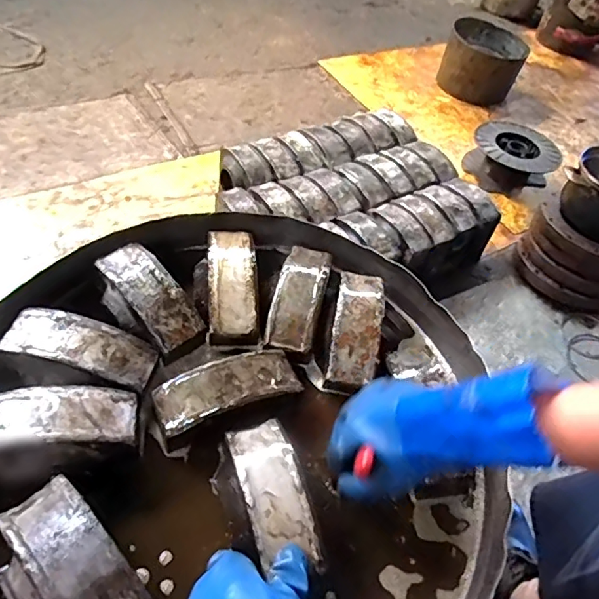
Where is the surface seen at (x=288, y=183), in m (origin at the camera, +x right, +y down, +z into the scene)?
(-0.026, -0.259, 1.142)

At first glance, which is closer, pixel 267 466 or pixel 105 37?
pixel 267 466

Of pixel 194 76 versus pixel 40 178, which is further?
pixel 194 76

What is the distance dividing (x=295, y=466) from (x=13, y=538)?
0.818 ft

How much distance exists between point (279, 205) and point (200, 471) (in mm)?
656

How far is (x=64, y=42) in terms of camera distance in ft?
5.866

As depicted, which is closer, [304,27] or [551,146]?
[551,146]

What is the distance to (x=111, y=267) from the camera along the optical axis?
0.630m

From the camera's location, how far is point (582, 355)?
1.119 m

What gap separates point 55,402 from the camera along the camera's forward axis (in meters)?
0.504

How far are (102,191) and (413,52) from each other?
1.264 metres

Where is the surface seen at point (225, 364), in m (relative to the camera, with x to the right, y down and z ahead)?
(-0.082, 0.072, 0.565)

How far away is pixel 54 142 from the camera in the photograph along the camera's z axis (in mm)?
1430

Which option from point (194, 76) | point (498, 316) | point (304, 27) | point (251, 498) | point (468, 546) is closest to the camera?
point (251, 498)

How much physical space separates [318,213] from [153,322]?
0.580 metres

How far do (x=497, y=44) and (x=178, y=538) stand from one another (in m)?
1.850

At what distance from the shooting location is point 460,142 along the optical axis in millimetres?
1587

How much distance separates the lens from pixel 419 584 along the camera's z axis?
1.668 ft

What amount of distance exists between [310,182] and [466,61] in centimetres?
89.9

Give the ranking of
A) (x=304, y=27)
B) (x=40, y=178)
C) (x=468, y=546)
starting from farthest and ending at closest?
(x=304, y=27), (x=40, y=178), (x=468, y=546)

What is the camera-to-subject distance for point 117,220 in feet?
4.102

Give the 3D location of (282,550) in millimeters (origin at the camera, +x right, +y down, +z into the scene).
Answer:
(-15, 220, 451)

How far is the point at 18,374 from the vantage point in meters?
0.565
